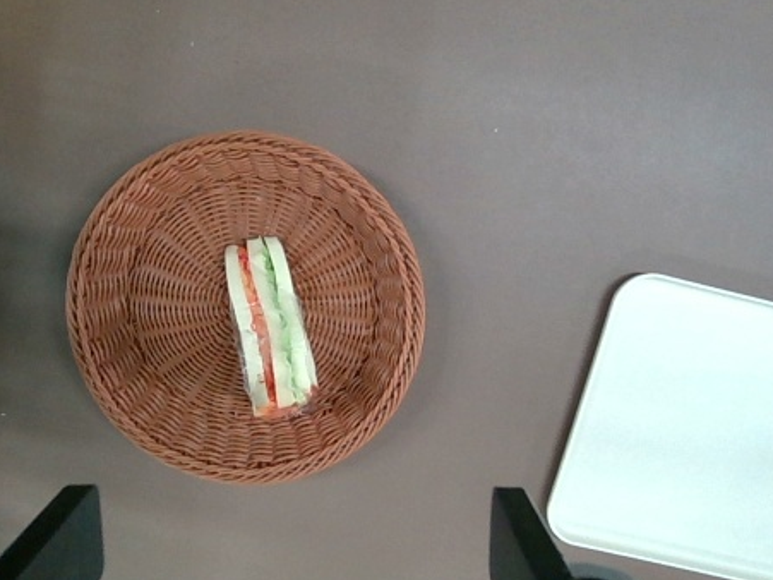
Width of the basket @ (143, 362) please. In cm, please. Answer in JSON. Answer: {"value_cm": 29.5}
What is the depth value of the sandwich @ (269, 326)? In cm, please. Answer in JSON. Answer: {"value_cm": 50.8}
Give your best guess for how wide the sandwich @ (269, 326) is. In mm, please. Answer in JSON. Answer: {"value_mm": 51}
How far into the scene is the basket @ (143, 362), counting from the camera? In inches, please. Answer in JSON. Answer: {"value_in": 23.3}
